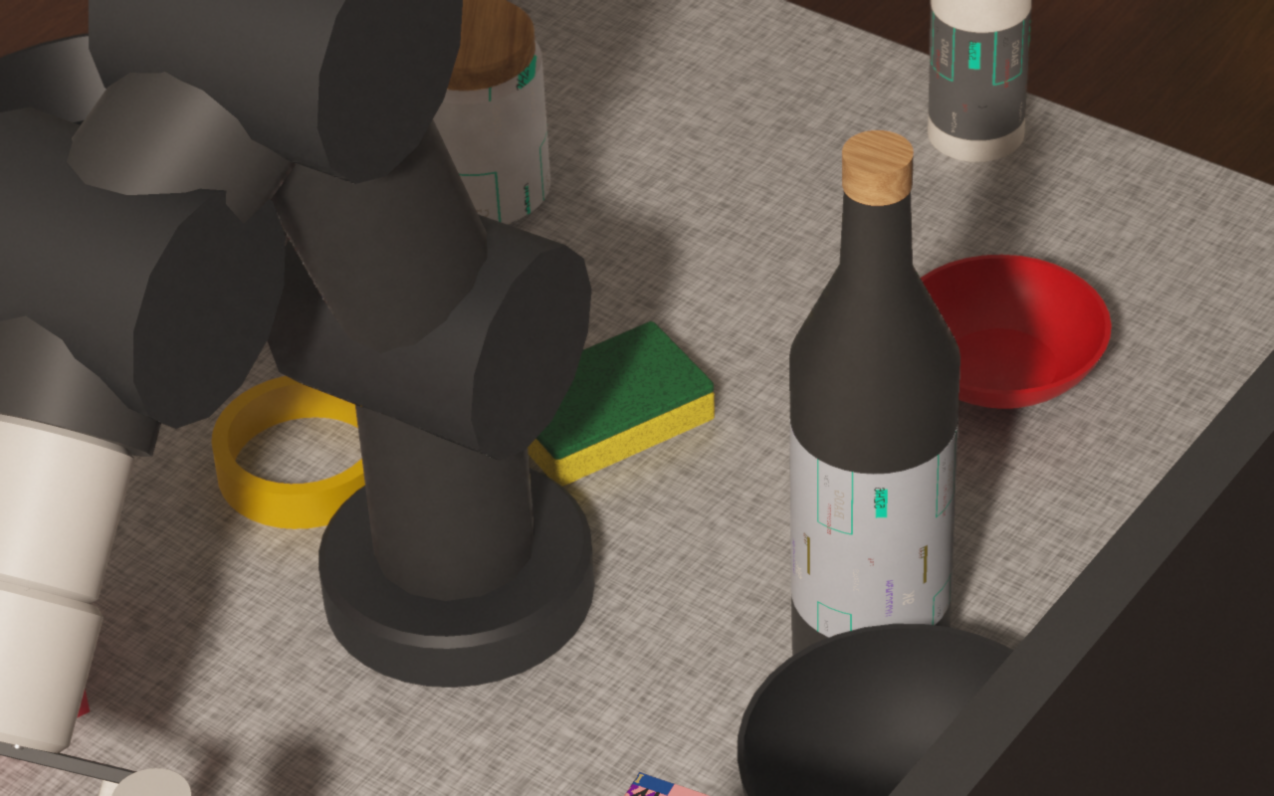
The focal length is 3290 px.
Operator: Could you estimate how far the sponge near (x=623, y=404) is from the camera? Answer in a sentence.
Robot: The distance between the camera and the sponge near (x=623, y=404) comes out to 1.68 meters.
Operator: Which sits closer to the camera, the bottle near (x=873, y=421) or the bowl near (x=1019, y=327), in this frame? Answer in a sentence.
Robot: Looking at the bottle near (x=873, y=421) and the bowl near (x=1019, y=327), the camera sits closer to the bottle.
Operator: How far does the point at (x=960, y=308) lie from the point of view of this shot? Answer in a sentence.
Robot: Seen from the camera, the point at (x=960, y=308) lies at a depth of 1.75 meters.
Operator: How do the point at (x=355, y=583) and the point at (x=62, y=31) compare, which is closer to the camera? Answer in a sentence.
Robot: Of the point at (x=355, y=583) and the point at (x=62, y=31), the shallower in depth is the point at (x=355, y=583).
Operator: Which is the far one, the point at (x=1197, y=480) or the point at (x=535, y=573)? Answer in a sentence.
Robot: Of the point at (x=1197, y=480) and the point at (x=535, y=573), the more distant from the viewpoint is the point at (x=535, y=573).
Operator: The point at (x=990, y=672) closer than the point at (x=403, y=56)?
Robot: No.
Operator: Can you measure the bowl near (x=1019, y=327) to the bottle near (x=873, y=421)? Answer in a sentence.
Robot: Going straight from the bowl near (x=1019, y=327) to the bottle near (x=873, y=421) covers 0.33 meters.
